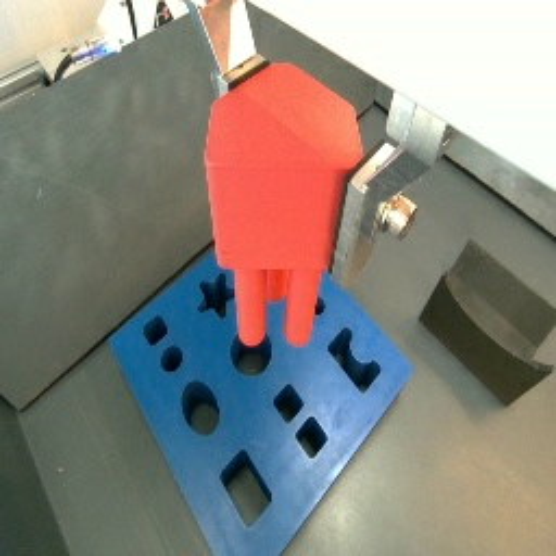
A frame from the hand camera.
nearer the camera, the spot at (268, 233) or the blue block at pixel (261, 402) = The spot at (268, 233).
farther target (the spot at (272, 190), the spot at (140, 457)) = The spot at (140, 457).
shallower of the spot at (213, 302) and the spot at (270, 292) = The spot at (270, 292).
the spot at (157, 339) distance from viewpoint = 390 millimeters.
